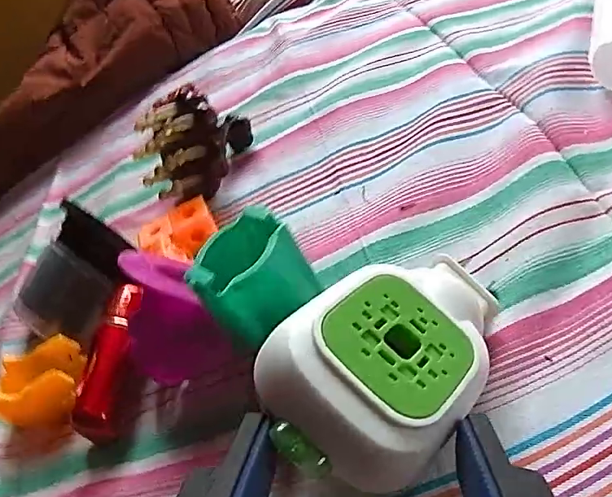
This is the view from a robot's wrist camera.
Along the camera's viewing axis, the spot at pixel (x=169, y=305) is 7 inches out.
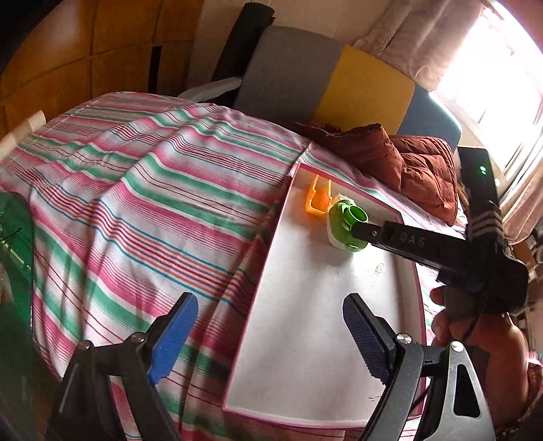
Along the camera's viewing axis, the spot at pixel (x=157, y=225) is 8 inches out.
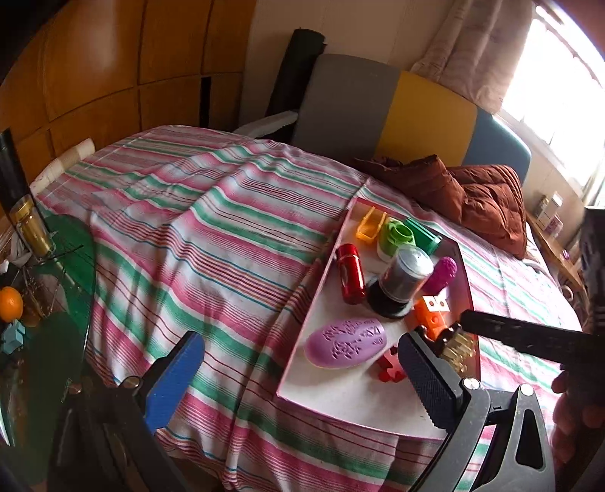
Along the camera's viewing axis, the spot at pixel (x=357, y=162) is 20 inches out.
